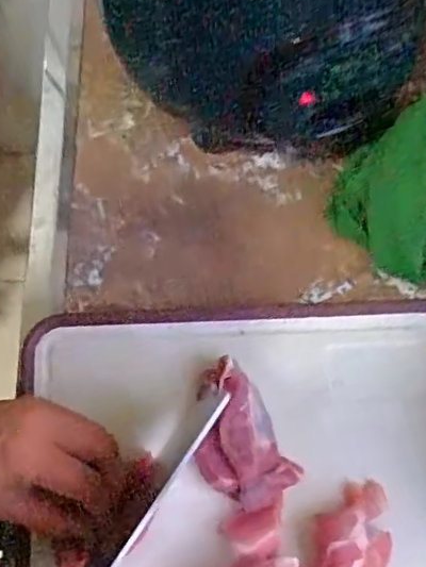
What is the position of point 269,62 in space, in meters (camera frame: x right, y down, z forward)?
(0.039, -0.155, 0.466)

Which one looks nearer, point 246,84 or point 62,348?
point 62,348

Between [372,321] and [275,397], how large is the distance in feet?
0.282

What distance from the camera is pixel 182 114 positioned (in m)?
0.490

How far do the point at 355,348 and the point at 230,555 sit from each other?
0.161m

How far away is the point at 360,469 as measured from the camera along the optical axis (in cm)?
38.8

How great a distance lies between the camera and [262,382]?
40.4cm

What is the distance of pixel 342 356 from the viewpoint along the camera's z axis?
41.5 centimetres

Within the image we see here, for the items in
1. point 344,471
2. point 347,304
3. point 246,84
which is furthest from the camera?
point 246,84

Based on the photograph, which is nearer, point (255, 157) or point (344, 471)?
point (344, 471)

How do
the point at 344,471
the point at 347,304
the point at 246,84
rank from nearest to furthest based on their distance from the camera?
the point at 344,471
the point at 347,304
the point at 246,84

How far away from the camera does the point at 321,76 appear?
46.9 cm

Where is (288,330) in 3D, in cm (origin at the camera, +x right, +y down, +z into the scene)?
(5.1, 3.3, 42.0)

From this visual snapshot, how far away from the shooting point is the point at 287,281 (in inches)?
17.46

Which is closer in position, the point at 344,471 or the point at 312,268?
the point at 344,471

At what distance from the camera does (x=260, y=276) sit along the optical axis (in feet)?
1.459

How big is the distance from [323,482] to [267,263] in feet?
0.524

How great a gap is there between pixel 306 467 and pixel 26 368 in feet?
0.659

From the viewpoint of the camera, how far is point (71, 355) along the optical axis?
404mm

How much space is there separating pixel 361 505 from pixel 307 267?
0.562ft

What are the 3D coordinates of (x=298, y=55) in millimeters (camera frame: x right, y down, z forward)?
(59, -157, 463)

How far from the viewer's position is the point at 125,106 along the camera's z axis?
19.56 inches

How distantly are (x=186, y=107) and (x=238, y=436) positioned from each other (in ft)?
0.855
